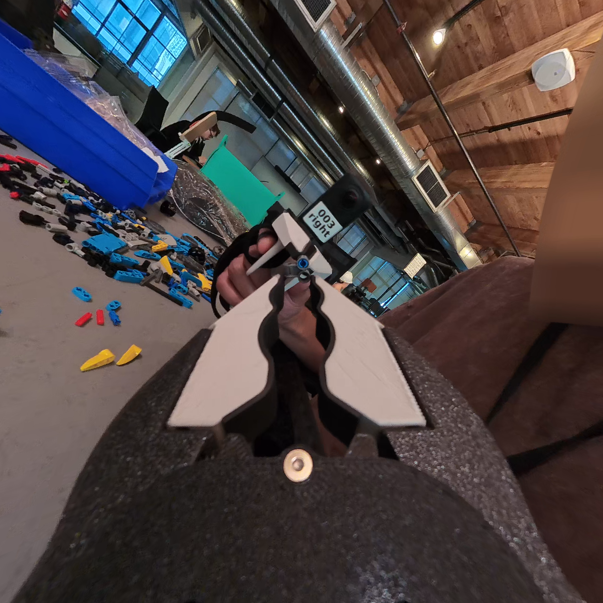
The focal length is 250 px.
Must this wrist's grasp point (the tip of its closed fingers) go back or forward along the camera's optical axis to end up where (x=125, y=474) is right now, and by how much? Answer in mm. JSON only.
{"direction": "back", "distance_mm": 99}

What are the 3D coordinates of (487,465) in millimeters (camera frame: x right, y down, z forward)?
(41, 36, 55)

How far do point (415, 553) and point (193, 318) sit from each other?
323mm

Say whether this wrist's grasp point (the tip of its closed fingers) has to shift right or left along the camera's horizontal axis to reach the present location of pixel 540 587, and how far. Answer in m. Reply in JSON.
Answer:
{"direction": "right", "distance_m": 0.038}

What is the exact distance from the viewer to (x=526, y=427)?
0.22 metres

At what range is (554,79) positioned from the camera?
1882 mm

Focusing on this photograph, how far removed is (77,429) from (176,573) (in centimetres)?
15.4

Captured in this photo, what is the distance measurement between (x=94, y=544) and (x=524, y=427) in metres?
0.30

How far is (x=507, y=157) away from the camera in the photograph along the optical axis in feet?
10.75

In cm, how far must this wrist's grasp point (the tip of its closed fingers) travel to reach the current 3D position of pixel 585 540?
24.8

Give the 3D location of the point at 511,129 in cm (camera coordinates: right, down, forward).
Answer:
(244.7, -200.8, 294.9)

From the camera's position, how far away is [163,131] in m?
2.59

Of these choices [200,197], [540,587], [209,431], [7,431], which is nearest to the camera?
[540,587]

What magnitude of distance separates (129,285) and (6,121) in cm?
31.0

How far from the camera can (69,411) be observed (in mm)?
148

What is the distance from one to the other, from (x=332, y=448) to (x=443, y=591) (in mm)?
325

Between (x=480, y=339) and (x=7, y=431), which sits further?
(x=480, y=339)

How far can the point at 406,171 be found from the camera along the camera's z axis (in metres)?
3.61

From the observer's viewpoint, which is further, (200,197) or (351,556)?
(200,197)

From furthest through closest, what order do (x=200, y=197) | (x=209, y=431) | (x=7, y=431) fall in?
1. (x=200, y=197)
2. (x=7, y=431)
3. (x=209, y=431)

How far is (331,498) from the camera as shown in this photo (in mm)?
47

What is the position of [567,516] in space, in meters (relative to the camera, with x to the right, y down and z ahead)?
(0.182, 0.147, 0.173)

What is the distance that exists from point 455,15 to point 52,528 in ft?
12.67

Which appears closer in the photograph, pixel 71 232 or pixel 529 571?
pixel 529 571

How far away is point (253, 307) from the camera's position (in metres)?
0.10

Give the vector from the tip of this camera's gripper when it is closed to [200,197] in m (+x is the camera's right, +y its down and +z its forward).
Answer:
(-0.270, -0.262, 0.521)

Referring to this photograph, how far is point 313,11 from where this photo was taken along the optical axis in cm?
260.1
